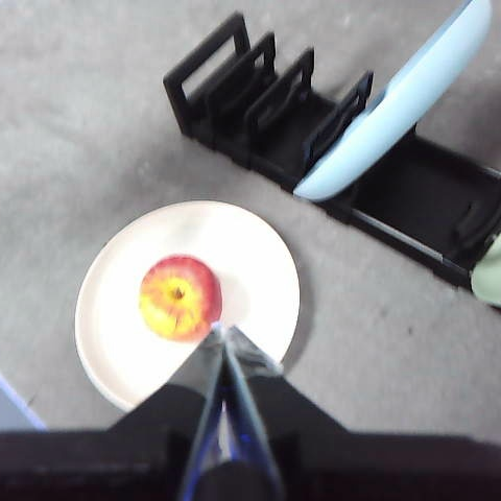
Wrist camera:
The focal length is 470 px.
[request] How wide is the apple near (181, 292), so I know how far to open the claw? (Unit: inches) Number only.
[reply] 2.5
